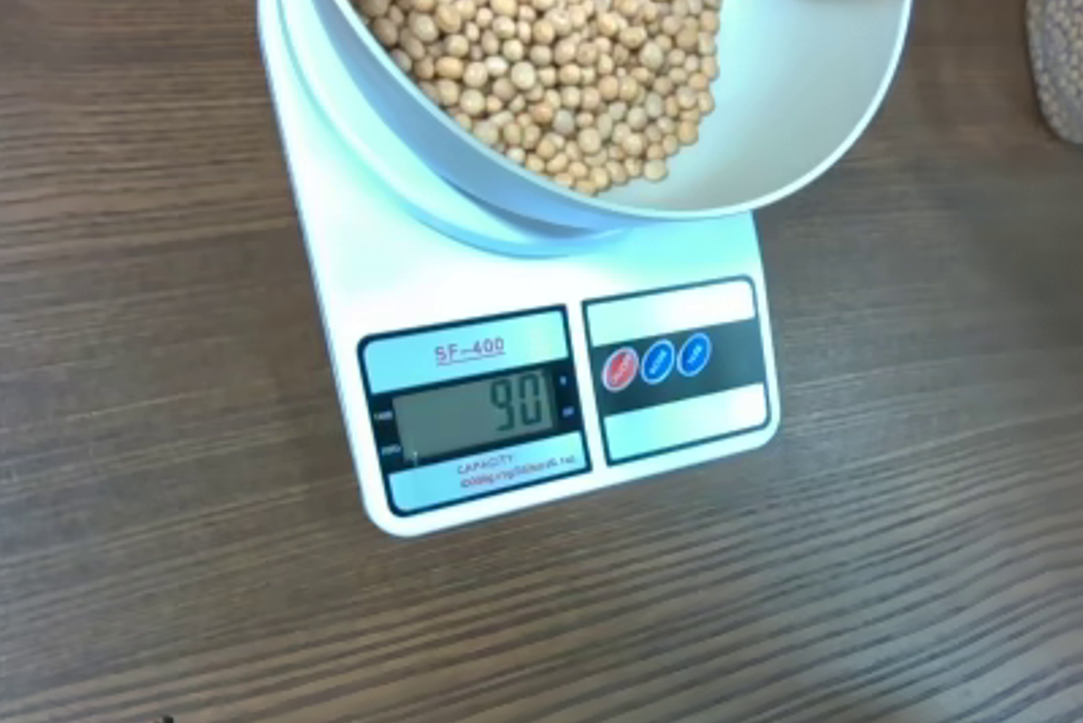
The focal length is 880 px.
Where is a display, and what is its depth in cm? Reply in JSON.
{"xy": [483, 412], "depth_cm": 27.4}
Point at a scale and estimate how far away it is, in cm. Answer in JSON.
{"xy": [553, 350], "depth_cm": 28.2}
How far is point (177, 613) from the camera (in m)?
0.255
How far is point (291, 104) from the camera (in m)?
0.245
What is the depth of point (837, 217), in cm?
35.3
